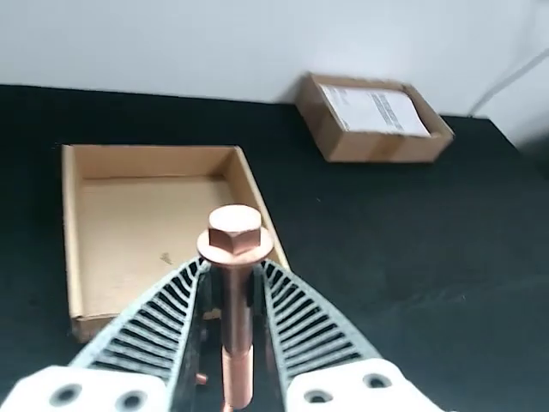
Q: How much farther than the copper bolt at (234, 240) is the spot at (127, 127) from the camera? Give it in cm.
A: 30.9 cm more distance.
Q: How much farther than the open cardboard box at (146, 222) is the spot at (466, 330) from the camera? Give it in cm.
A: 7.4 cm more distance.
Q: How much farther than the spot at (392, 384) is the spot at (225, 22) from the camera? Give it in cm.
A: 36.7 cm more distance.
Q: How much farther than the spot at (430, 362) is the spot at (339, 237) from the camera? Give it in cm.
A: 6.6 cm more distance.
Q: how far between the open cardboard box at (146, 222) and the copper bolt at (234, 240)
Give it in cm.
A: Estimated: 24.2 cm.
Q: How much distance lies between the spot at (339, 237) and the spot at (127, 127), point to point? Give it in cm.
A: About 25.9 cm.
